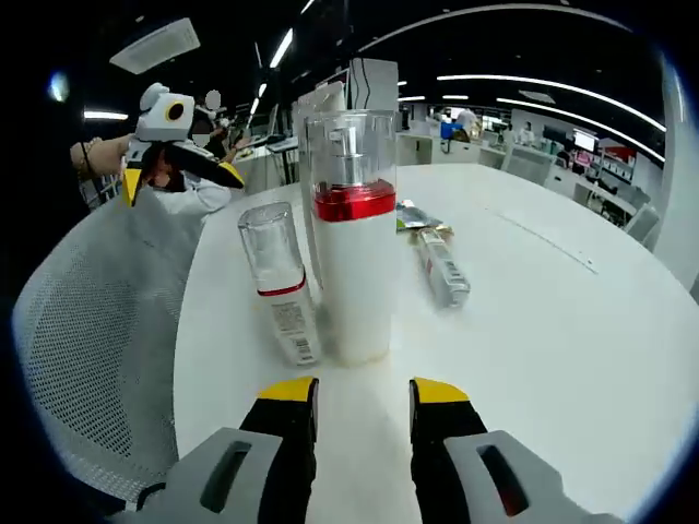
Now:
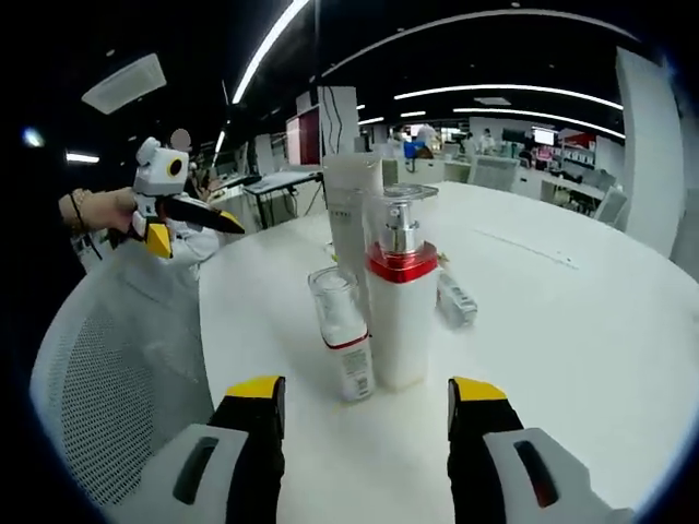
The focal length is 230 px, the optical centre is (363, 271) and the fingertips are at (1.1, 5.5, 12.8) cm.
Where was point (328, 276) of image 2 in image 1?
[263, 212]
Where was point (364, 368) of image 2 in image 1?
[301, 327]
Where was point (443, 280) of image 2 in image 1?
[437, 251]
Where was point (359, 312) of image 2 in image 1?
[293, 254]
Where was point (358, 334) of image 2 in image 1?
[293, 282]
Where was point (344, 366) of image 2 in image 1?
[276, 320]
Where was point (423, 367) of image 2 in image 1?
[383, 342]
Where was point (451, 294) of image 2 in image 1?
[443, 268]
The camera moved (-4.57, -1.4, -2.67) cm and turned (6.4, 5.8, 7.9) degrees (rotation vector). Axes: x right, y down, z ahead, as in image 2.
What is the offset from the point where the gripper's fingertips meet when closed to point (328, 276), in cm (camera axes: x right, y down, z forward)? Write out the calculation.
Match in image 1: (263, 212)
Lens distortion: too large to triangulate
Estimated depth ~ 13.6 cm
Right of the camera = (x - centre x) * depth / focal length = (328 - 363) * 13.6 / 230 = -2.1 cm
Down from the camera = (y - centre y) * depth / focal length = (276 - 271) * 13.6 / 230 = 0.3 cm
Offset = (right, down, depth) - fingertips = (-2.1, 0.3, 13.6) - (1.1, 5.5, 12.8) = (-3.2, -5.2, 0.8) cm
Is that point where the fingertips would close? no
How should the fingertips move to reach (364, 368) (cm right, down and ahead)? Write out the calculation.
Match in image 1: (301, 327)
Lens distortion: small
Without the rotation = (301, 327) rotated by (-6.4, -5.8, -7.9) degrees = (283, 368)
Disparity in x = 283 - 364 = -81 px
Pixels from centre = 283 - 363 = -80 px
Depth = (focal length * move right - pixels from centre * move ahead) / disparity = (230 * (-4.57) - (-80) * (-2.67)) / (-81) = (-1051.1 - 213.6) / (-81) = -1264.7 / (-81) = 15.6 cm
Right of the camera ~ 0.0 cm
Down from the camera ~ 7.0 cm
Offset = (right, down, depth) - fingertips = (0.0, 7.0, 15.6) - (1.1, 5.5, 12.8) = (-1.1, 1.5, 2.8) cm
Is that point where the fingertips would close? no
